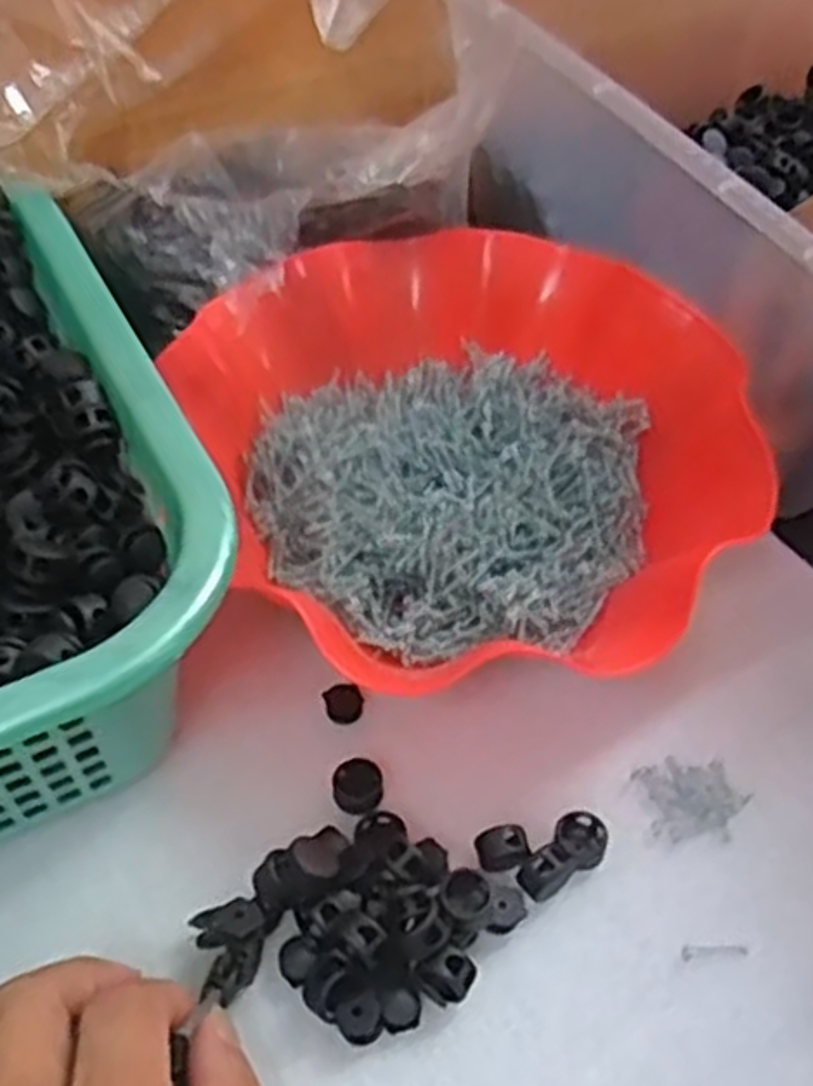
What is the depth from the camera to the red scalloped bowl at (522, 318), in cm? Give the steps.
Edges: (204, 447), (771, 447)
Physical size across the view ≈ 22.0 cm
Apparent size = 771 - 204 = 567 px
Focal length ≈ 1100 px
Depth = focal length × physical size / apparent size = 1100 × 22.0 / 567 = 42.7 cm
